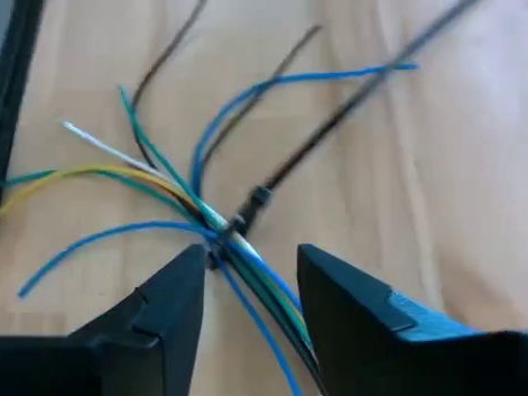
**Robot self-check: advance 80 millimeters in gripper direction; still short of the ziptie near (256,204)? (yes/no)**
no

